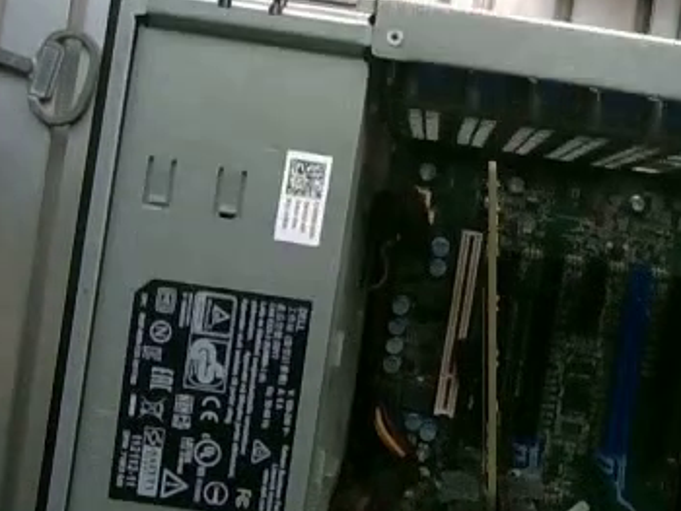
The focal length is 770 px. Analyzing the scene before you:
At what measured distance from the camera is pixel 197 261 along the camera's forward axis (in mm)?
225

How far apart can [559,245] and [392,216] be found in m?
0.08

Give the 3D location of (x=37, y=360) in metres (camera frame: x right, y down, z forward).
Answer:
(-0.145, 0.051, 0.396)

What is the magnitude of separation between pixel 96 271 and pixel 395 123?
13.0 cm

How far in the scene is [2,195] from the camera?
1.315 feet

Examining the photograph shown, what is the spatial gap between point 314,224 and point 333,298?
0.072 ft

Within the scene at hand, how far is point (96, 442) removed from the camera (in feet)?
0.76

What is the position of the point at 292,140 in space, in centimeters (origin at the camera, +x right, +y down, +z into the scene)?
(-1.3, -3.2, 22.0)

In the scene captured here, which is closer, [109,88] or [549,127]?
[109,88]

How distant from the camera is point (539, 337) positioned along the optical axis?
13.99 inches

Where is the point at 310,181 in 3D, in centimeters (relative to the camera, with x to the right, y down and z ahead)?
(-0.8, -2.1, 22.0)

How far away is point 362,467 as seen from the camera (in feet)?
1.14

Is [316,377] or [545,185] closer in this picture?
[316,377]

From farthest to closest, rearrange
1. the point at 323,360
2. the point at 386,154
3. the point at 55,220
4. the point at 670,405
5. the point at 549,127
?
the point at 55,220 → the point at 670,405 → the point at 386,154 → the point at 549,127 → the point at 323,360

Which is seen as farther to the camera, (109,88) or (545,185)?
(545,185)

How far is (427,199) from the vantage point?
1.183ft

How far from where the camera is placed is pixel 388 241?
0.34 m

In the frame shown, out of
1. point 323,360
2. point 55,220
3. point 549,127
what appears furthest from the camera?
point 55,220

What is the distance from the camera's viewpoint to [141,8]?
22.0 cm

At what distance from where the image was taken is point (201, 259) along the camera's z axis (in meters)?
0.23

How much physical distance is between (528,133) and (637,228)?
11.1 cm

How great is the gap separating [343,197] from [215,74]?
0.05 meters

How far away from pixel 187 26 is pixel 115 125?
3.4cm
